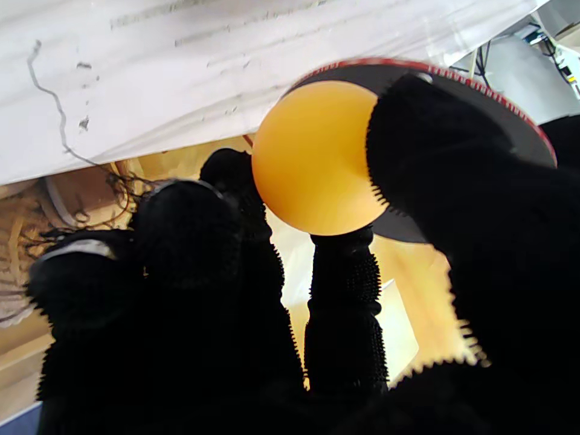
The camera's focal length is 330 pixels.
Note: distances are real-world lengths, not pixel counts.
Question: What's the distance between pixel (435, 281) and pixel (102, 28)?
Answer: 34.6 in

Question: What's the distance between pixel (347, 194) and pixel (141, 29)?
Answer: 9.4 in

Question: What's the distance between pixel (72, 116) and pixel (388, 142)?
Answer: 13.4 in

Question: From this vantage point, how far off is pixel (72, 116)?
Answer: 12.0 in

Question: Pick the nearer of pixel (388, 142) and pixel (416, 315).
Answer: pixel (388, 142)

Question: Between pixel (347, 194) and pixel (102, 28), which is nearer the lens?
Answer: pixel (347, 194)

